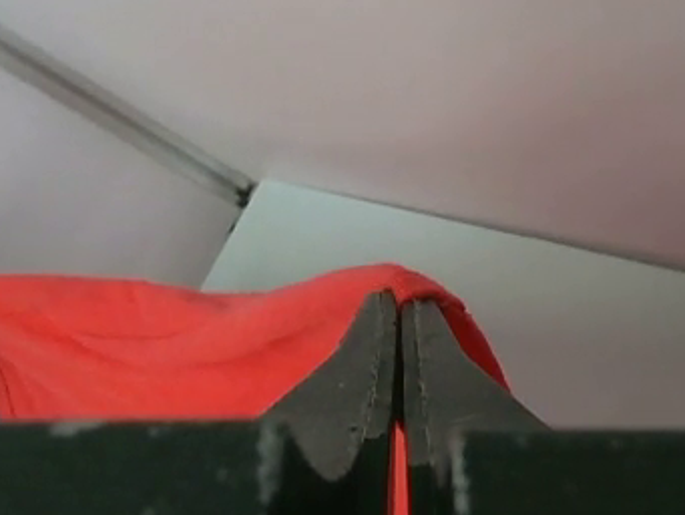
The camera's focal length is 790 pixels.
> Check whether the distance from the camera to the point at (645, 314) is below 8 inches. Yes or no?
no
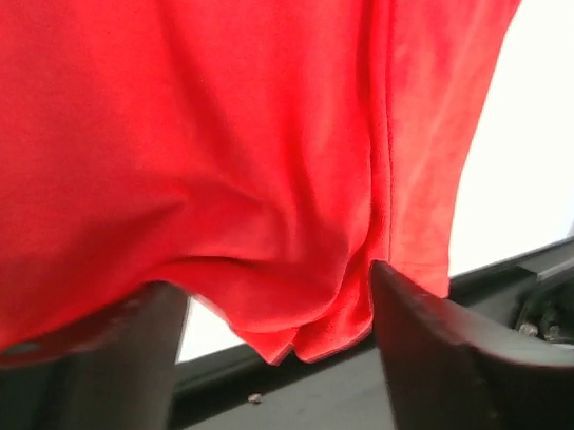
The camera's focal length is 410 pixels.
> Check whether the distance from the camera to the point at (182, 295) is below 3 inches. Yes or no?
no
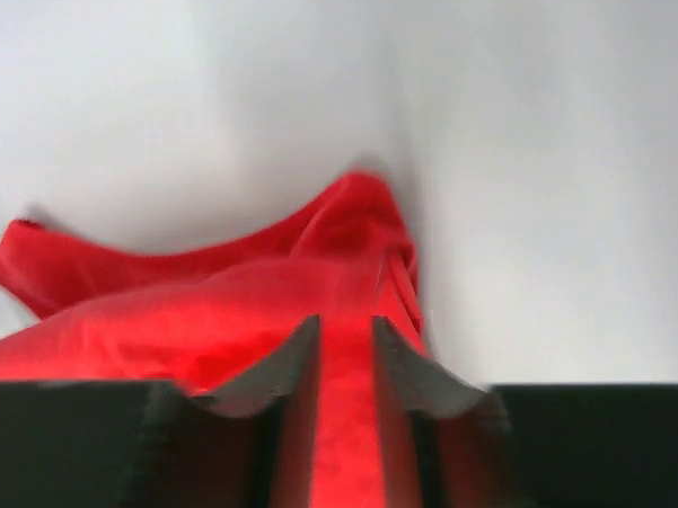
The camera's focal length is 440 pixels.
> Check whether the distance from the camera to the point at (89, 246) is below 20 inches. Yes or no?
yes
